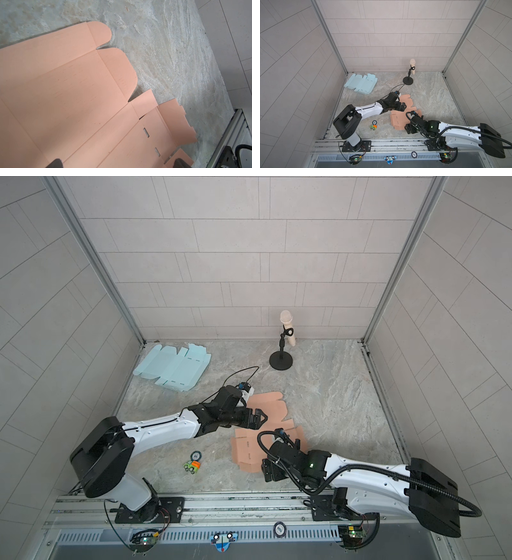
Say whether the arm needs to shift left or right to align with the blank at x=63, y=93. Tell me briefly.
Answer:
The answer is left.
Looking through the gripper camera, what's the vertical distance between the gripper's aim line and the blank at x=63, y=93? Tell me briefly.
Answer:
1.5 cm up in the wrist view.
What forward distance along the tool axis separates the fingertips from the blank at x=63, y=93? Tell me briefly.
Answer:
9.2 cm in the pointing direction.
